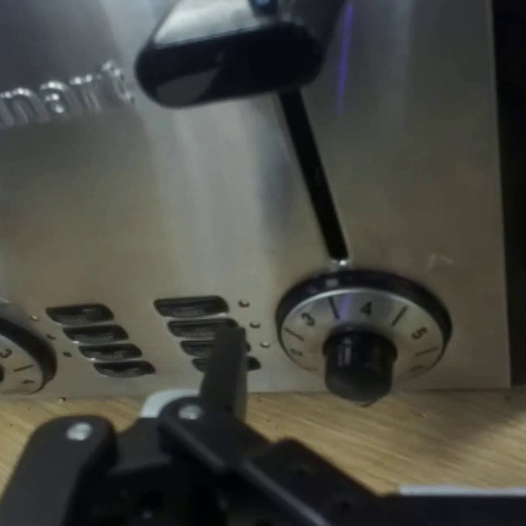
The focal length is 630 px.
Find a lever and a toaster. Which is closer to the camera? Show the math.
Lever: pixel (238, 43), depth ≈ 9.7 cm
Toaster: pixel (105, 160), depth ≈ 14.8 cm
Comparison: 9.7 < 14.8
Answer: lever
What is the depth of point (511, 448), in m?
0.197
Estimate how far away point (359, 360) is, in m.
0.168
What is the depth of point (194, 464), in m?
0.105
